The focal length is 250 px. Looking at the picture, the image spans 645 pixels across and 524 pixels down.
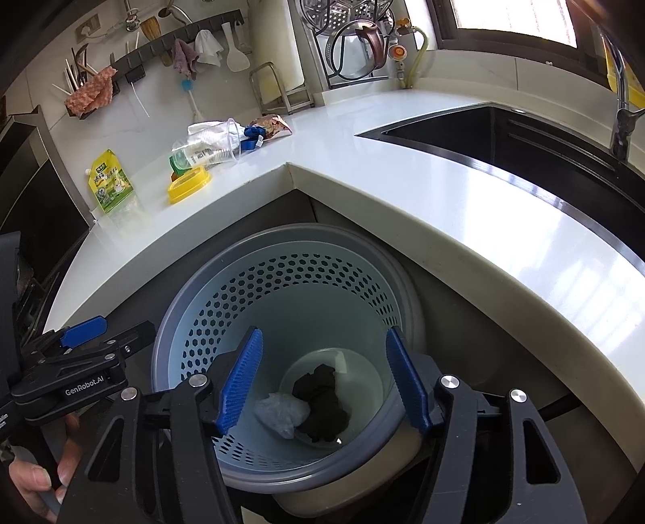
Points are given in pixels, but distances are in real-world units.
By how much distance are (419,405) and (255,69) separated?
0.823 metres

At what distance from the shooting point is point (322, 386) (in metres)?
0.383

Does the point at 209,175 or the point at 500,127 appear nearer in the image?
the point at 209,175

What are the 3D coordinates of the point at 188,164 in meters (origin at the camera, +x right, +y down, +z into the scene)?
(-0.218, -0.178, 0.329)

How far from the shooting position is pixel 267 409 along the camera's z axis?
0.347 metres

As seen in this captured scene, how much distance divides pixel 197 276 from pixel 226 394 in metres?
0.239

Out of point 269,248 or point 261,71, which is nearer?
point 269,248

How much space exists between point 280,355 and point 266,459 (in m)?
0.227

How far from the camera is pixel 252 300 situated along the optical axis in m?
0.337

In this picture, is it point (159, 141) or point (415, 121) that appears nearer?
point (415, 121)

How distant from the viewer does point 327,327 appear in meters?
0.392

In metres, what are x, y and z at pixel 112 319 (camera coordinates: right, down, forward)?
(-0.277, 0.057, 0.233)

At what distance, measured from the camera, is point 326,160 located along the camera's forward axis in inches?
9.33

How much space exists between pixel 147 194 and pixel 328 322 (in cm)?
47.1

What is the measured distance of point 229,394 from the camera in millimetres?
71

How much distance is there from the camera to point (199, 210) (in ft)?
0.790

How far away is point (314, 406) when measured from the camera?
14.00 inches

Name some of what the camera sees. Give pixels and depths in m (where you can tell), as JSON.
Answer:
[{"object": "crumpled clear plastic bag", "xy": [282, 413]}, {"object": "black crumpled wad", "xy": [323, 403], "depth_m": 0.358}, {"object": "clear plastic cup", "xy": [210, 147]}, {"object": "yellow lid", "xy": [190, 186], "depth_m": 0.286}, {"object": "white L-shaped counter", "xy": [444, 194], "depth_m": 0.152}, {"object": "dark sink", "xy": [524, 149]}]
